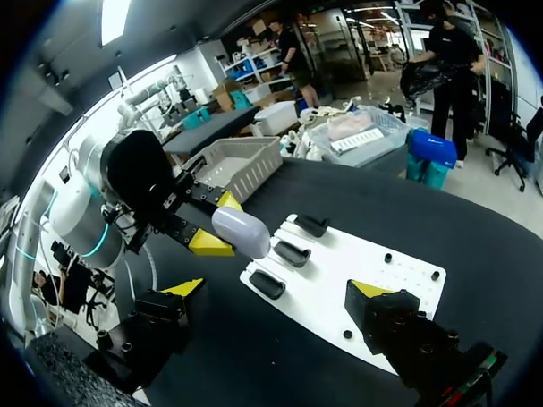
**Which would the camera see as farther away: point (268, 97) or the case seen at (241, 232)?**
Point (268, 97) sits farther back.

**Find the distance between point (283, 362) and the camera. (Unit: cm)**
Approximately 18.4 centimetres.

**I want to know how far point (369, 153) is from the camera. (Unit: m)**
Looks like 0.574 metres.

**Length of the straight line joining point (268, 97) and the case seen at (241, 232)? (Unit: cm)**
That's roughly 301.2 centimetres.

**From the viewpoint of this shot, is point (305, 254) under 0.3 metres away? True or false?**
True.

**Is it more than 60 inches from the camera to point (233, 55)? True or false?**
True.

